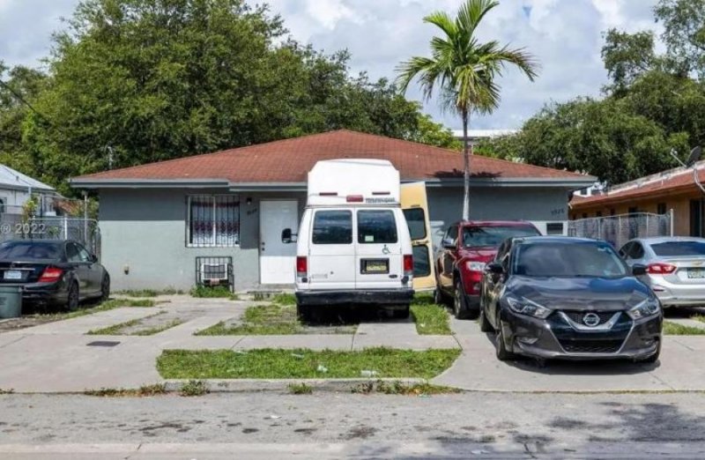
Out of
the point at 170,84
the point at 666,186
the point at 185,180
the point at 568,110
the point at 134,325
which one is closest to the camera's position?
the point at 134,325

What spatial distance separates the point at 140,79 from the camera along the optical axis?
1136 inches

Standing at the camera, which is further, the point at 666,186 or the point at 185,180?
the point at 666,186

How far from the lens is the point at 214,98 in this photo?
2933cm

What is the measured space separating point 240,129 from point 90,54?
255 inches

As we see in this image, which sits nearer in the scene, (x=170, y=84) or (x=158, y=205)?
(x=158, y=205)

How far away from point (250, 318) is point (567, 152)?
22495 millimetres

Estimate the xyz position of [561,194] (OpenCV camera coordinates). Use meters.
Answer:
(5.38, -0.92, 19.28)

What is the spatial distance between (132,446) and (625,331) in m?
5.46

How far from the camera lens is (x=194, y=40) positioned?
93.1ft

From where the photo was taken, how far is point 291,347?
35.1ft

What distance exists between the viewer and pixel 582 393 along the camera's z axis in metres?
8.20

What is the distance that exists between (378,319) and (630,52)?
98.4 feet

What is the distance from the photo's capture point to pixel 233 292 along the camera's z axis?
19.1 meters

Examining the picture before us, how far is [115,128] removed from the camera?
2781cm

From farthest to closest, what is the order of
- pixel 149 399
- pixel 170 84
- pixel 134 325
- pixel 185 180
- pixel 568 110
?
1. pixel 568 110
2. pixel 170 84
3. pixel 185 180
4. pixel 134 325
5. pixel 149 399

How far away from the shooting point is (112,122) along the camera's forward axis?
90.1ft

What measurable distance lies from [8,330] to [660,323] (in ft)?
33.7

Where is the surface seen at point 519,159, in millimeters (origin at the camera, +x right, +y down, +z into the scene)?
(8399, -3568, 37750)

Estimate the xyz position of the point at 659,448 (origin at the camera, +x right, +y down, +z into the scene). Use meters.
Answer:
(2.53, 1.80, 6.18)

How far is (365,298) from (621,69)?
31160 millimetres

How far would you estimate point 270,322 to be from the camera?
13.7 meters

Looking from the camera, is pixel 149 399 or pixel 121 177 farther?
pixel 121 177
